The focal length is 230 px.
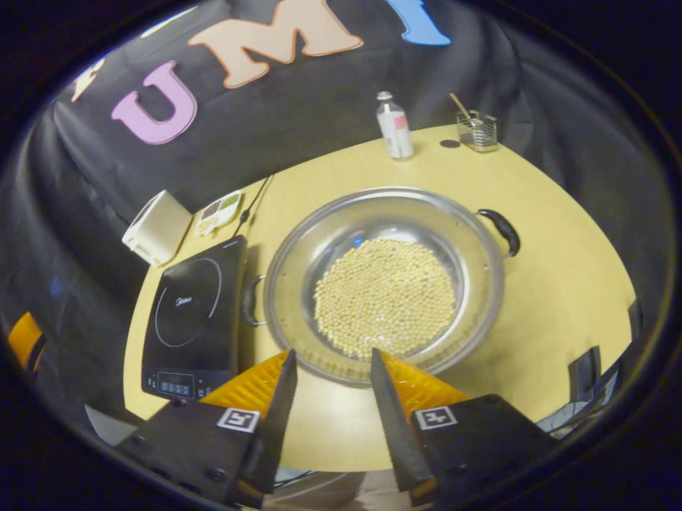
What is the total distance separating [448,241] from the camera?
0.271m

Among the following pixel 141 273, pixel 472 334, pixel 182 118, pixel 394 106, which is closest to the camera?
pixel 472 334

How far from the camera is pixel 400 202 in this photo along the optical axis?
11.92 inches

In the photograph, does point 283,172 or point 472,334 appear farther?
point 283,172

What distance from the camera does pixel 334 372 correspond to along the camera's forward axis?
0.205 meters

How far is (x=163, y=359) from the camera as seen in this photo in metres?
0.260

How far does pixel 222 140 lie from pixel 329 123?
32.1 centimetres

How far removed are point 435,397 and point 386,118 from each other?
1.669ft

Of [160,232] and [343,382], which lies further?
[160,232]

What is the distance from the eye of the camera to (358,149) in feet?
1.961

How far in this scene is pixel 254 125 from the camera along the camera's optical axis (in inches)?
20.22

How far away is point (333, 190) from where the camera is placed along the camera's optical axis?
0.489 meters

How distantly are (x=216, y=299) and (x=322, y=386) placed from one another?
0.217 m

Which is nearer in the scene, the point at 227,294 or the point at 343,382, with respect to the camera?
the point at 343,382

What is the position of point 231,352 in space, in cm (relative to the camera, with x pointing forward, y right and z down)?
(24.5, -14.0, 14.2)

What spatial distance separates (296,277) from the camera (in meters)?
0.315

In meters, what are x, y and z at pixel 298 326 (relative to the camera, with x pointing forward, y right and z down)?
(0.269, -0.053, 0.101)

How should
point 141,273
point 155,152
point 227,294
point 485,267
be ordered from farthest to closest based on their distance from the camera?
point 141,273, point 155,152, point 227,294, point 485,267

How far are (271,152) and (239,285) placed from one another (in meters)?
0.492

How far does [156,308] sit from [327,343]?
1.256 ft

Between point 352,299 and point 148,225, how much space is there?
62.1 cm

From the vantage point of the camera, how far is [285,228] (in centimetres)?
45.7

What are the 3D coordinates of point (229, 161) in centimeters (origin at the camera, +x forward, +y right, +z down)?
(59.1, -34.2, -33.6)
